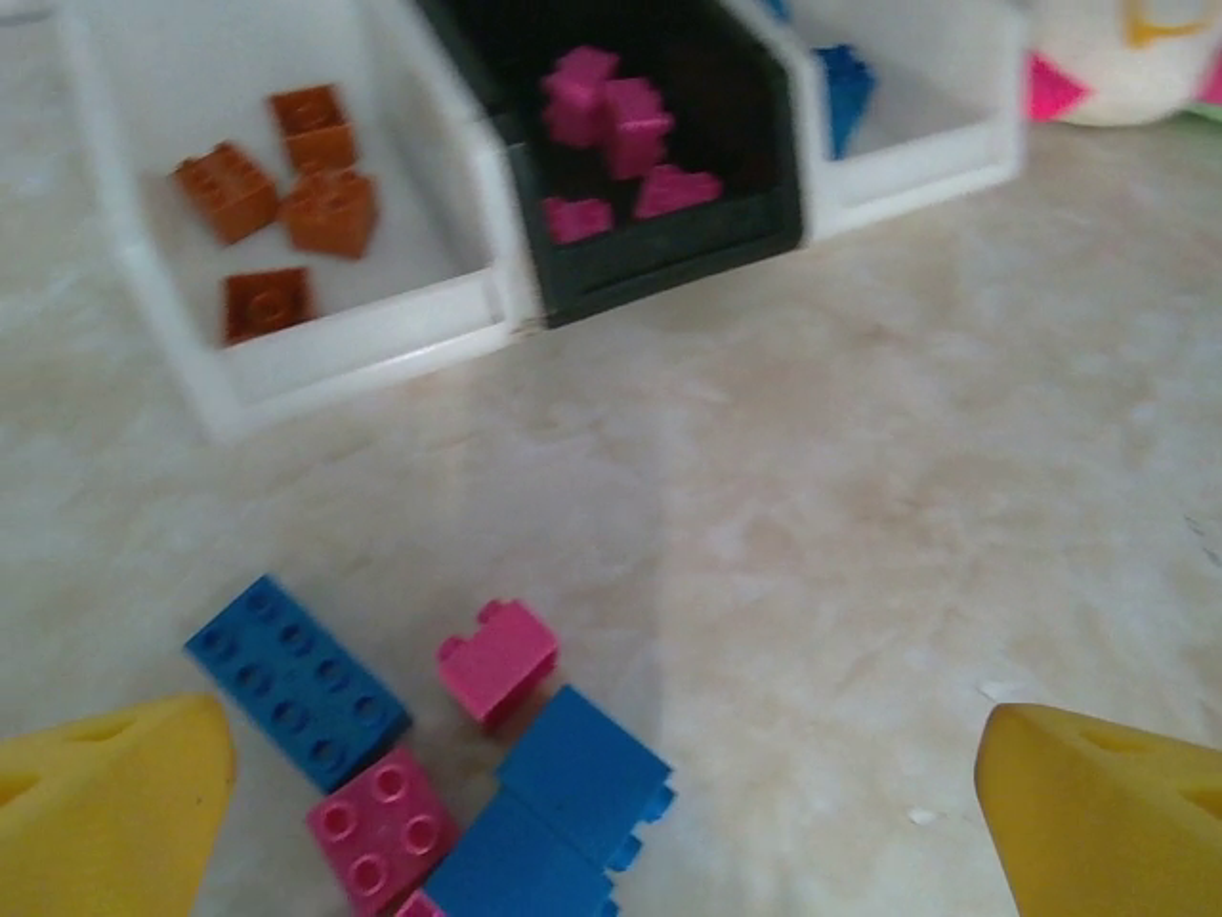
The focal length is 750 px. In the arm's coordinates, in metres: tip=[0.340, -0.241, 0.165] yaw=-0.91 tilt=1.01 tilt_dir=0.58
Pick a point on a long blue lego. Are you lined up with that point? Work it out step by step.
Long blue lego: pixel (510, 868)
Where the gripper would land if lowered vertically: (548, 832)
Offset right in the picture ≈ -0.009 m
Offset up in the picture ≈ -0.008 m
Picture right, in the arm's axes = (cos(yaw), sin(yaw)) = (cos(-0.91), sin(-0.91)) = (0.614, -0.790)
Picture up, in the arm's axes = (-sin(yaw), cos(yaw)) = (0.790, 0.614)
Move = offset right × picture right + offset up × picture up = -0.009 × (0.614, -0.790) + (-0.008) × (0.790, 0.614) = (-0.012, 0.002) m
Target = tip + move = (0.340, -0.241) + (-0.012, 0.002) = (0.328, -0.239) m
Length of the move = √((-0.012)² + 0.002²) = 0.012 m
Lined up (within 0.02 m)? 0.012 < 0.02, so yes
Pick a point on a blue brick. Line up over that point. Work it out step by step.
Blue brick: pixel (316, 702)
Where the gripper would land if lowered vertically: (548, 832)
Offset right in the picture ≈ -0.068 m
Offset up in the picture ≈ 0.034 m
Picture right, in the arm's axes = (cos(yaw), sin(yaw)) = (cos(-0.91), sin(-0.91)) = (0.614, -0.790)
Picture up, in the arm's axes = (-sin(yaw), cos(yaw)) = (0.790, 0.614)
Move = offset right × picture right + offset up × picture up = -0.068 × (0.614, -0.790) + 0.034 × (0.790, 0.614) = (-0.015, 0.075) m
Target = tip + move = (0.340, -0.241) + (-0.015, 0.075) = (0.325, -0.166) m
Length of the move = √((-0.015)² + 0.075²) = 0.076 m
Already lined up (within 0.02 m)? 0.076 ≥ 0.02, so no
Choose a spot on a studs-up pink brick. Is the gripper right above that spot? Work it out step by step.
Studs-up pink brick: pixel (384, 830)
Where the gripper would land if lowered vertically: (548, 832)
Offset right in the picture ≈ -0.044 m
Offset up in the picture ≈ 0.001 m
Picture right, in the arm's axes = (cos(yaw), sin(yaw)) = (cos(-0.91), sin(-0.91)) = (0.614, -0.790)
Picture up, in the arm's axes = (-sin(yaw), cos(yaw)) = (0.790, 0.614)
Move = offset right × picture right + offset up × picture up = -0.044 × (0.614, -0.790) + 0.001 × (0.790, 0.614) = (-0.026, 0.035) m
Target = tip + move = (0.340, -0.241) + (-0.026, 0.035) = (0.314, -0.206) m
Length of the move = √((-0.026)² + 0.035²) = 0.044 m
Lined up (within 0.02 m)? 0.044 ≥ 0.02, so no
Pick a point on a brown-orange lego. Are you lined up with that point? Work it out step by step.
Brown-orange lego: pixel (222, 182)
Where the gripper would land if lowered vertically: (548, 832)
Offset right in the picture ≈ -0.143 m
Offset up in the picture ≈ 0.239 m
Picture right, in the arm's axes = (cos(yaw), sin(yaw)) = (cos(-0.91), sin(-0.91)) = (0.614, -0.790)
Picture up, in the arm's axes = (-sin(yaw), cos(yaw)) = (0.790, 0.614)
Move = offset right × picture right + offset up × picture up = -0.143 × (0.614, -0.790) + 0.239 × (0.790, 0.614) = (0.101, 0.260) m
Target = tip + move = (0.340, -0.241) + (0.101, 0.260) = (0.441, 0.019) m
Length of the move = √(0.101² + 0.260²) = 0.279 m
Lined up (within 0.02 m)? 0.279 ≥ 0.02, so no
